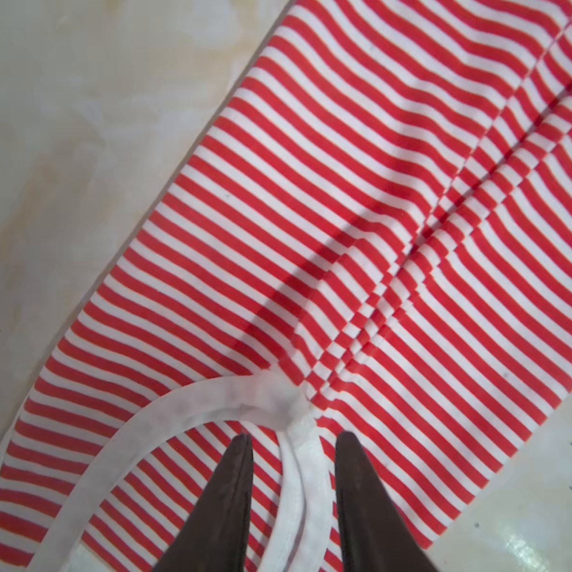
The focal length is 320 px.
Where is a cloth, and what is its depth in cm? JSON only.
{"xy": [458, 177], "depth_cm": 13.8}
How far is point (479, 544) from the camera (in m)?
0.157
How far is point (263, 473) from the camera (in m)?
0.151
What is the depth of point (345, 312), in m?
0.138
